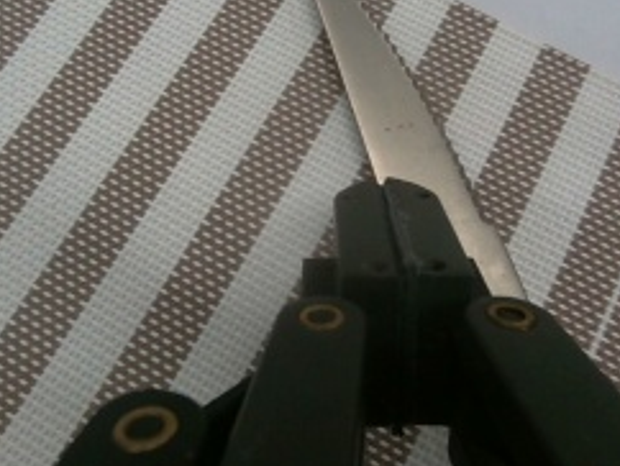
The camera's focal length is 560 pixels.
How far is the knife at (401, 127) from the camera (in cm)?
10.5
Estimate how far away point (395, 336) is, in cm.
7.6
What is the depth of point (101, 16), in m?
0.121
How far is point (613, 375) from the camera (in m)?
0.106
